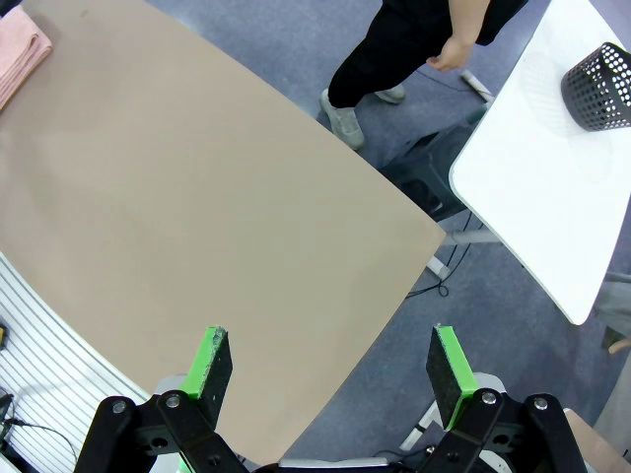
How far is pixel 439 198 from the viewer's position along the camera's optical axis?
1.285 metres

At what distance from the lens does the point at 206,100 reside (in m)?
0.616

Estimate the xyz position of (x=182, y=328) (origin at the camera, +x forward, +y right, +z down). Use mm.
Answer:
(595, -238, 153)

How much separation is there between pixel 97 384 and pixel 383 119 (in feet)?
5.221

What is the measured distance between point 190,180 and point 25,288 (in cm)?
53.4

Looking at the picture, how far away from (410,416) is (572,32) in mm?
1850

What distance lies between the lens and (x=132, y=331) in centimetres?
57.6

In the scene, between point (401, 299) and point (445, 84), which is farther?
point (445, 84)

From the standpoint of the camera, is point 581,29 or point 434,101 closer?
point 581,29

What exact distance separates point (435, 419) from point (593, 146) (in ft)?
4.910

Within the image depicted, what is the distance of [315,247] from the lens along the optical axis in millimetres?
645

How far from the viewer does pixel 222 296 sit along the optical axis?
61.1 centimetres

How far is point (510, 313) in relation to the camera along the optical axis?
176.7cm

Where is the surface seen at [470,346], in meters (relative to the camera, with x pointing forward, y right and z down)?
(1.715, 0.816, 0.548)

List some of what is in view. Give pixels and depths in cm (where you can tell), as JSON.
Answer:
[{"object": "table", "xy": [198, 216], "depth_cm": 60.8}, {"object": "towel", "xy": [21, 55]}]

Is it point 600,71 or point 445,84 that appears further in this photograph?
point 445,84

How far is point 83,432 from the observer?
0.662 metres

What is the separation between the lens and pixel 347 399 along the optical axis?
159.3 centimetres
